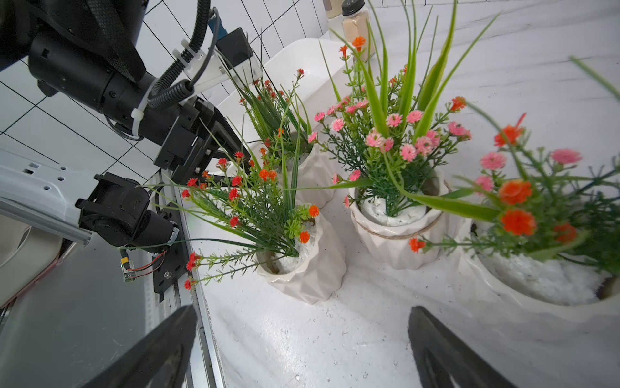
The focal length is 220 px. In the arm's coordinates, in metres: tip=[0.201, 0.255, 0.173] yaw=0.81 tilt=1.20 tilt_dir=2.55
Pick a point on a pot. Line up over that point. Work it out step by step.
Pot: at (386, 240)
Spot straight below the gripper: (367, 358)
Gap right in the image ≈ 0.042 m
Gap up in the image ≈ 0.073 m
Image right, in the arm's axes = (cos(yaw), sin(yaw)) = (cos(0.81), sin(0.81)) = (0.689, 0.724)
Image up, in the arm's axes = (-sin(yaw), cos(yaw)) = (-0.724, 0.689)
Move = gap right · image right + gap up · image up = 0.042 · (0.689, 0.724) + 0.073 · (-0.724, 0.689) = (-0.024, 0.081) m
New position = tip + move = (0.201, 0.255) + (-0.024, 0.081) = (0.177, 0.336) m
Length of the move = √((-0.024)² + 0.081²) = 0.084 m
Lined up to begin with (within 0.02 m)? 0.084 ≥ 0.02, so no
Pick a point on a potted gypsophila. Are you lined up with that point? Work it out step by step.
Potted gypsophila: at (386, 122)
Spot straight below the gripper: (367, 358)
Gap right in the image ≈ 0.061 m
Gap up in the image ≈ 0.112 m
Image right, in the arm's axes = (cos(yaw), sin(yaw)) = (cos(0.81), sin(0.81)) = (0.689, 0.724)
Image up, in the arm's axes = (-sin(yaw), cos(yaw)) = (-0.724, 0.689)
Move = gap right · image right + gap up · image up = 0.061 · (0.689, 0.724) + 0.112 · (-0.724, 0.689) = (-0.039, 0.121) m
New position = tip + move = (0.201, 0.255) + (-0.039, 0.121) = (0.162, 0.376) m
Length of the move = √((-0.039)² + 0.121²) = 0.127 m
Lined up (within 0.02 m)? 0.127 ≥ 0.02, so no
